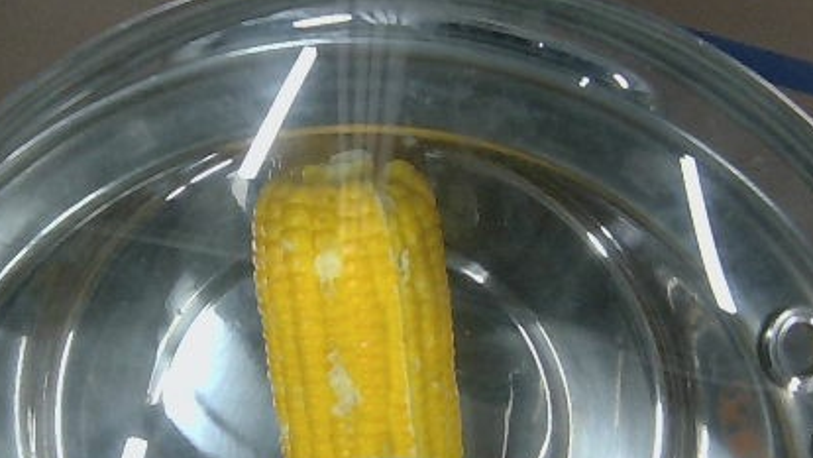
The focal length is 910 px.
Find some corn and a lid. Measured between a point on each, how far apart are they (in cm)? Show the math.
Corn: pixel (352, 291), depth ≈ 22.8 cm
Lid: pixel (38, 433), depth ≈ 25.0 cm
Gap across the image ≈ 9.4 cm
Depth gap = 25.0 − 22.8 = 2.2 cm
Distance = √(gap across the image² + depth gap²) = √(9.4² + 2.2²) = 9.7 cm
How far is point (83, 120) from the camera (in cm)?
18.8
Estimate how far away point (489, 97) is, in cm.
19.5
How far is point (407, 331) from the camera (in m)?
0.23
